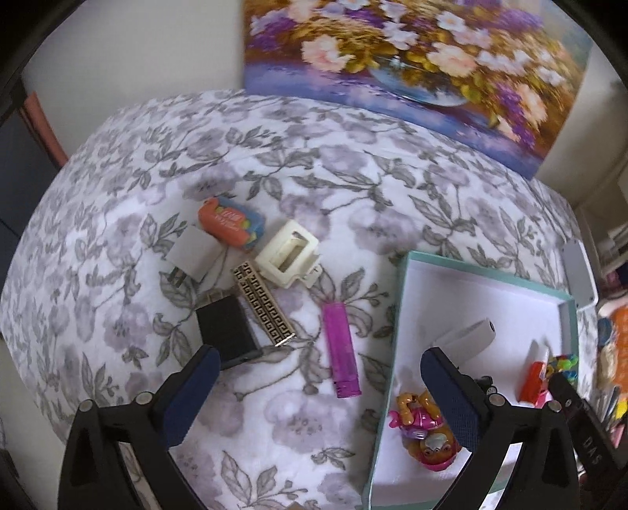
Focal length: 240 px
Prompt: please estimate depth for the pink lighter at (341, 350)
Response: 0.187 m

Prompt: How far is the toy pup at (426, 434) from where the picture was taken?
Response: 0.142 m

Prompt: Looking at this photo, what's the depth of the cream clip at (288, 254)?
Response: 0.201 m

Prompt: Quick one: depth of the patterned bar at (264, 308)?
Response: 0.192 m

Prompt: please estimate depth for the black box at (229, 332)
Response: 0.170 m

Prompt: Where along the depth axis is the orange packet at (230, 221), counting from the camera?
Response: 0.215 m

